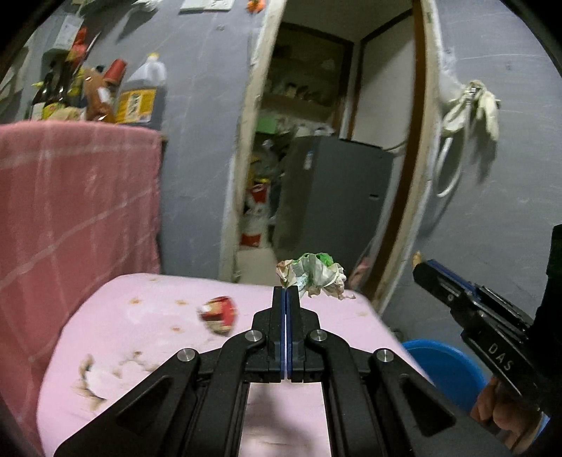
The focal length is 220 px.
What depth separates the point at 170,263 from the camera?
653mm

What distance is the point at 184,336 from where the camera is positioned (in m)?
0.217

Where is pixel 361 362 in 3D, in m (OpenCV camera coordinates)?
(0.029, 0.046, 0.065)

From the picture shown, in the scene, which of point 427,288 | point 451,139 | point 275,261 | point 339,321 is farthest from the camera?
point 275,261

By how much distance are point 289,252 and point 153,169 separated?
0.926 metres

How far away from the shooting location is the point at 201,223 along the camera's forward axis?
634mm

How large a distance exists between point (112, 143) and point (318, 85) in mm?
1928

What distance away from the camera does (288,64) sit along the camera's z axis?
1.485 m

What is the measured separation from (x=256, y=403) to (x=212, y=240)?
56.7 cm

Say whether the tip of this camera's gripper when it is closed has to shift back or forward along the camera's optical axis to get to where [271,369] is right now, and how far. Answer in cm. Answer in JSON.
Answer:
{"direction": "back", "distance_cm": 6.6}

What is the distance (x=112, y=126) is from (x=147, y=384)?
0.366m

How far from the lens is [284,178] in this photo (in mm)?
1435

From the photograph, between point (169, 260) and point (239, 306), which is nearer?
point (239, 306)

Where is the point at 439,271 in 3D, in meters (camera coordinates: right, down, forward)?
(0.113, 0.025, 0.124)

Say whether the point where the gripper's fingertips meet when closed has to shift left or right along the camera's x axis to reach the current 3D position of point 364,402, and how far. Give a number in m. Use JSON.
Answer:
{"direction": "right", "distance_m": 0.023}

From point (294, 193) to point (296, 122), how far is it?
2.985 ft

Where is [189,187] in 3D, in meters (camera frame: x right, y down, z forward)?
(-0.273, -0.145, 0.581)

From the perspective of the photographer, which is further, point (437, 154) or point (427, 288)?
point (437, 154)

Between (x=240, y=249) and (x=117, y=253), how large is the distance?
125.2 cm

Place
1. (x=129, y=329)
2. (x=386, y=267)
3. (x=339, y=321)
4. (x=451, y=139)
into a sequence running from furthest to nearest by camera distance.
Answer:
(x=386, y=267)
(x=451, y=139)
(x=339, y=321)
(x=129, y=329)

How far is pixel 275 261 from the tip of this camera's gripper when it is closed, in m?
1.371

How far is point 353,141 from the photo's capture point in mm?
979

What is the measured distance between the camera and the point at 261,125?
1540 millimetres

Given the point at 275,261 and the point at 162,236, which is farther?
the point at 275,261

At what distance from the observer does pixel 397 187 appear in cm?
85.7

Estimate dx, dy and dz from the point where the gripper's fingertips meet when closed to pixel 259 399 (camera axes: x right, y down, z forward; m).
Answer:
(-0.021, 0.117, 0.028)

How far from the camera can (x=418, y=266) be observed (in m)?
0.135
